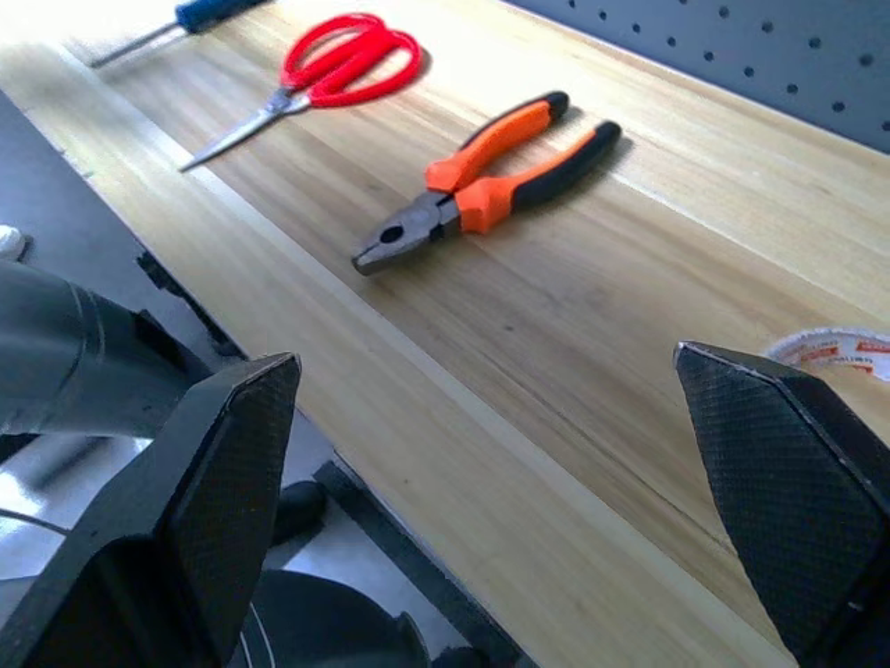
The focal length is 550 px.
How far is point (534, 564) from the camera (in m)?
0.174
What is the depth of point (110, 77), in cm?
37.6
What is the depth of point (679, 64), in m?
0.324
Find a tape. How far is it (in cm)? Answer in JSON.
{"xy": [835, 350], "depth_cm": 20.4}
